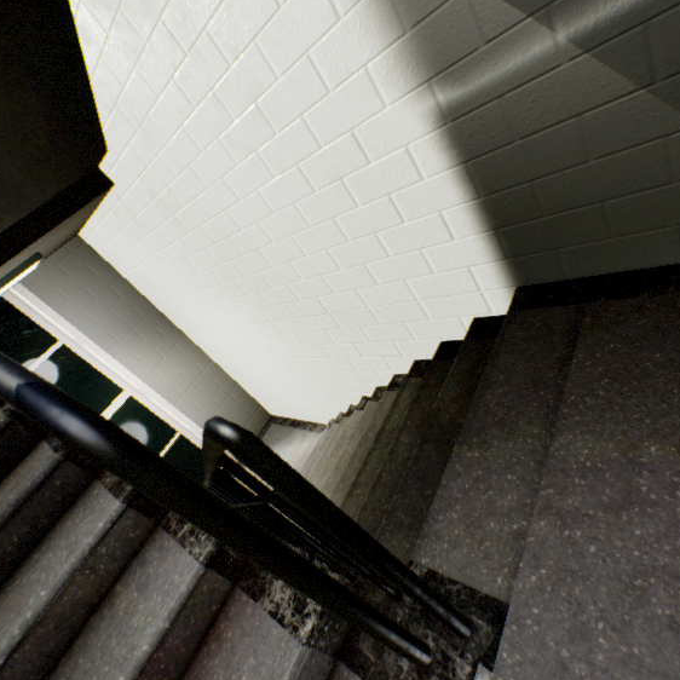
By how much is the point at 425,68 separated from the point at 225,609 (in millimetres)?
1891

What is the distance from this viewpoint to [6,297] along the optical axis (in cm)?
388

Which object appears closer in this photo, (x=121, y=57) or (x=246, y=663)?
(x=246, y=663)

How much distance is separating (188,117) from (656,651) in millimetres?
2759

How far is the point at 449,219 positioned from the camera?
6.00 ft

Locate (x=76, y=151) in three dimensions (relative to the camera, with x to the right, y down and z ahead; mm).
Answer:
(-1732, -1237, 2512)

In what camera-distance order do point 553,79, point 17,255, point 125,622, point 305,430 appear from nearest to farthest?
point 125,622 < point 553,79 < point 17,255 < point 305,430

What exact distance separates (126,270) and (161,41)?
297 cm

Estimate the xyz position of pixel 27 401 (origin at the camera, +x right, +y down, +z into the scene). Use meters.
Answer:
(-0.40, 0.08, 0.48)

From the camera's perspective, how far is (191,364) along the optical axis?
5.00m

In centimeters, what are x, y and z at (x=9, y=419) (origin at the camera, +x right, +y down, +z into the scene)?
(-128, 31, 146)

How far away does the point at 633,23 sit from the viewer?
43.0 inches

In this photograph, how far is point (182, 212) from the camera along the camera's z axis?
288 centimetres

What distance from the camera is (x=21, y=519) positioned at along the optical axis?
1263 millimetres

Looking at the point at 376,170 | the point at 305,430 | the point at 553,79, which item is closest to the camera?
the point at 553,79

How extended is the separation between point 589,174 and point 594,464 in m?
1.00

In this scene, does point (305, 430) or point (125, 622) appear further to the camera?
point (305, 430)

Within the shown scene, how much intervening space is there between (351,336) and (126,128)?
206cm

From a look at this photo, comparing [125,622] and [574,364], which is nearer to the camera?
[125,622]

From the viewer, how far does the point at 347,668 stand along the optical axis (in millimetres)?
977

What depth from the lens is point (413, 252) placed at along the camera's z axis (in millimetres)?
2084

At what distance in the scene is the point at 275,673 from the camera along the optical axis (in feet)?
2.92

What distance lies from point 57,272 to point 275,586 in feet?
14.3
